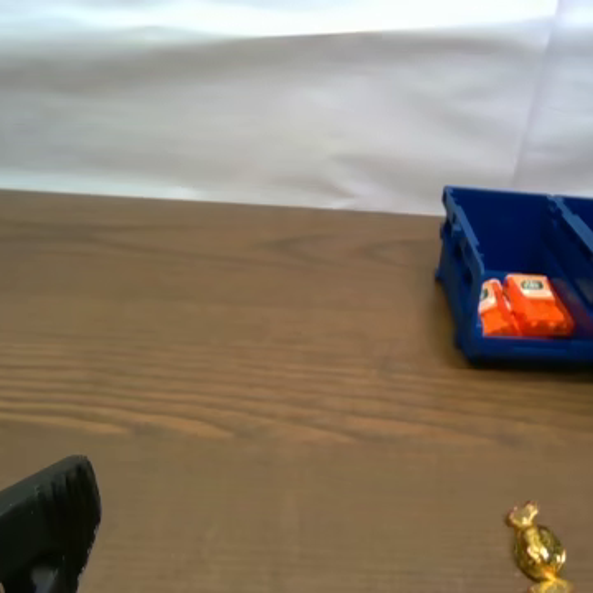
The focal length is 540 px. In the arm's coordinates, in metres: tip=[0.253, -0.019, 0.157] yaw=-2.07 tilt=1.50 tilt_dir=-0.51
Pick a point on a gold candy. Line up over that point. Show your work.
Gold candy: at (537, 544)
Where the gripper would land: below the picture
Error right in the picture ≈ 0.101 m
Error up in the picture ≈ 0.102 m
Picture right, in the arm's axes = (cos(yaw), sin(yaw)) = (cos(-2.07), sin(-2.07)) = (-0.479, -0.878)
Picture up, in the arm's axes = (-sin(yaw), cos(yaw)) = (0.878, -0.479)
Move = error right · picture right + error up · picture up = 0.101 · (-0.479, -0.878) + 0.102 · (0.878, -0.479) = (0.041, -0.138) m
Goal = tip + move = (0.253, -0.019) + (0.041, -0.138) = (0.294, -0.157) m
Length of the move = √(0.041² + (-0.138)²) = 0.144 m
Already lined up (within 0.02 m)? 0.144 ≥ 0.02, so no
